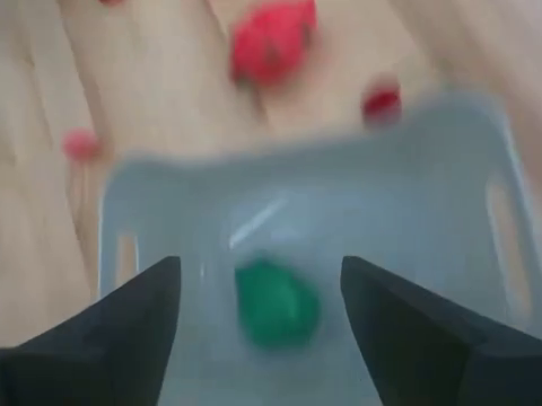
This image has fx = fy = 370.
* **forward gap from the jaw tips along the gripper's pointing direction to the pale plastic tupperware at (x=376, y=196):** 0.117 metres
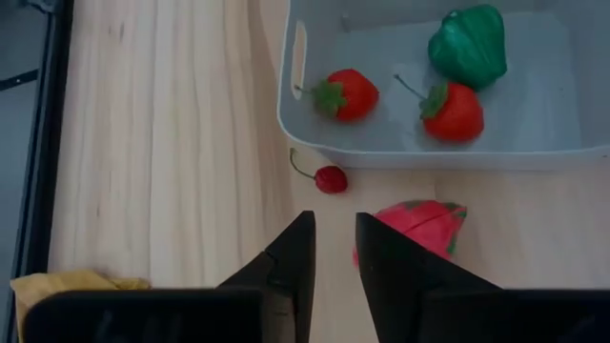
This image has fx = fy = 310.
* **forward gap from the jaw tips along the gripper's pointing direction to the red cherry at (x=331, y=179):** 0.126 metres
